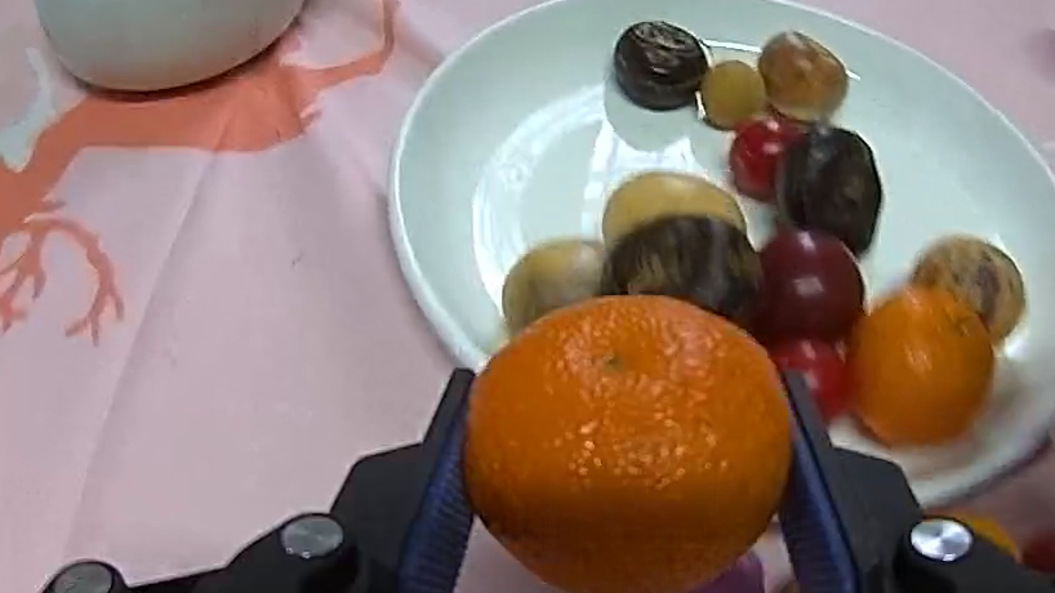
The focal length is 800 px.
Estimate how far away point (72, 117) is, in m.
0.290
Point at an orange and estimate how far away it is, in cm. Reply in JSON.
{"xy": [626, 435], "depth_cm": 9.3}
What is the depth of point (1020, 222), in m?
0.295
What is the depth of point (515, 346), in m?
0.105
